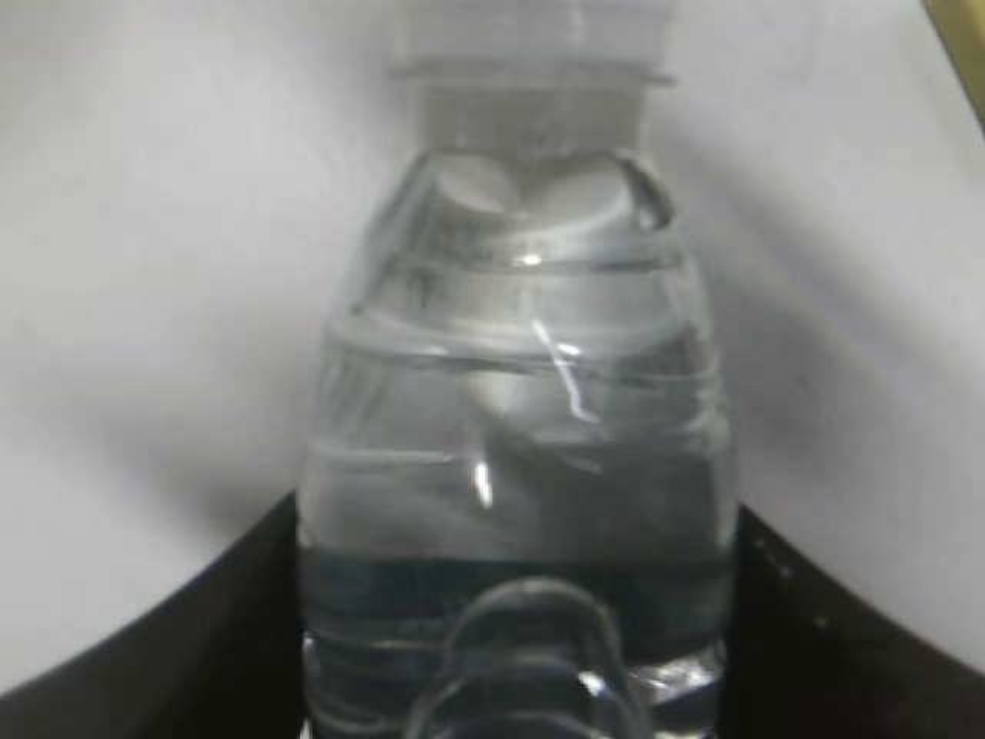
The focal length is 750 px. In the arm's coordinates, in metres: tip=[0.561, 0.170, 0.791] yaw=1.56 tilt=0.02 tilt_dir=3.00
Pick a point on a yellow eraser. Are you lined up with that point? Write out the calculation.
Yellow eraser: at (962, 34)
Spot straight below the gripper: (509, 511)
Gap right in the picture ≈ 0.063 m
Gap up in the picture ≈ 0.079 m
Picture right, in the arm's axes = (cos(yaw), sin(yaw)) = (cos(1.56), sin(1.56)) = (0.011, 1.000)
Picture up, in the arm's axes = (-sin(yaw), cos(yaw)) = (-1.000, 0.011)
Move = gap right × picture right + gap up × picture up = 0.063 × (0.011, 1.000) + 0.079 × (-1.000, 0.011) = (-0.078, 0.064) m
New position = tip + move = (0.561, 0.170) + (-0.078, 0.064) = (0.483, 0.234) m
Length of the move = √((-0.078)² + 0.064²) = 0.101 m
Lined up (within 0.02 m)? 0.101 ≥ 0.02, so no
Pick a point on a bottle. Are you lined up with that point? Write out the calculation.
Bottle: at (562, 280)
Spot straight below the gripper: (509, 511)
Gap right in the picture ≈ 0.008 m
Gap up in the picture ≈ 0.043 m
Picture right, in the arm's axes = (cos(yaw), sin(yaw)) = (cos(1.56), sin(1.56)) = (0.011, 1.000)
Picture up, in the arm's axes = (-sin(yaw), cos(yaw)) = (-1.000, 0.011)
Move = gap right × picture right + gap up × picture up = 0.008 × (0.011, 1.000) + 0.043 × (-1.000, 0.011) = (-0.043, 0.008) m
New position = tip + move = (0.561, 0.170) + (-0.043, 0.008) = (0.518, 0.178) m
Length of the move = √((-0.043)² + 0.008²) = 0.044 m
Lined up (within 0.02 m)? 0.044 ≥ 0.02, so no
